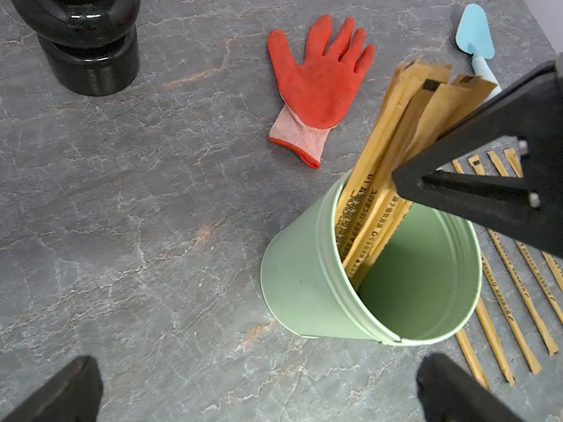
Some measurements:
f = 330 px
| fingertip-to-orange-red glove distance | 375 mm |
